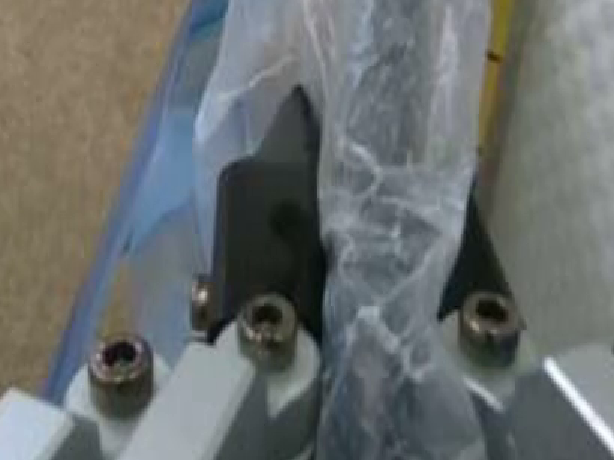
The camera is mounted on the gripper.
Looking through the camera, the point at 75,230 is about 456 millimetres away.
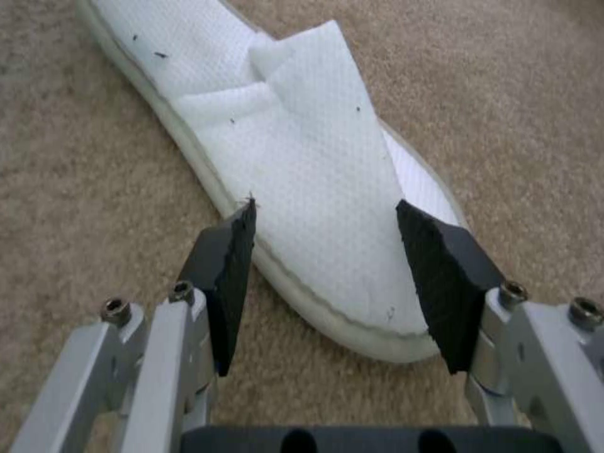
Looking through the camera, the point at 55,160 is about 153 millimetres away.
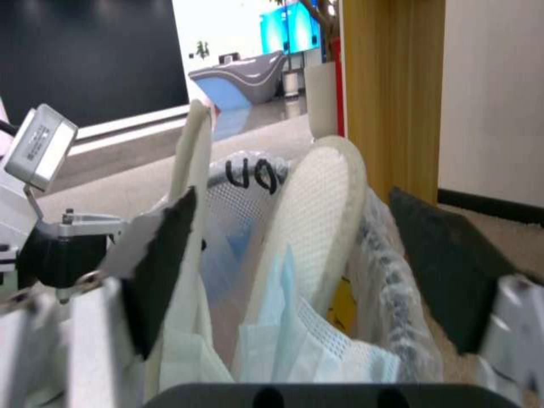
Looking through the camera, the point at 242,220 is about 268 millimetres away.
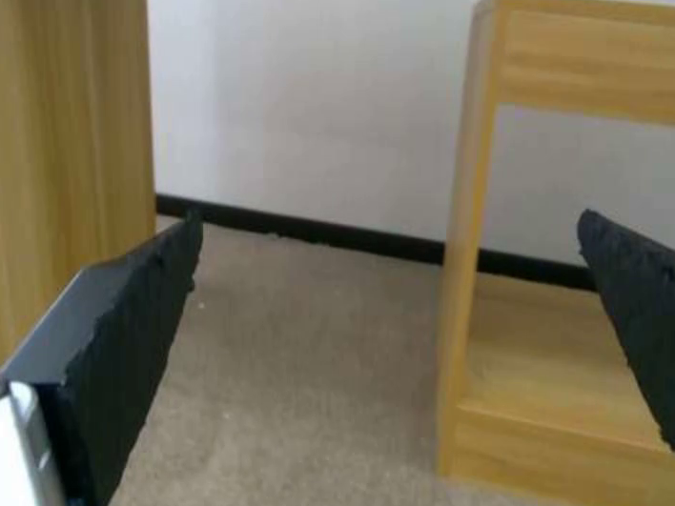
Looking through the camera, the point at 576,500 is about 537 millimetres away.
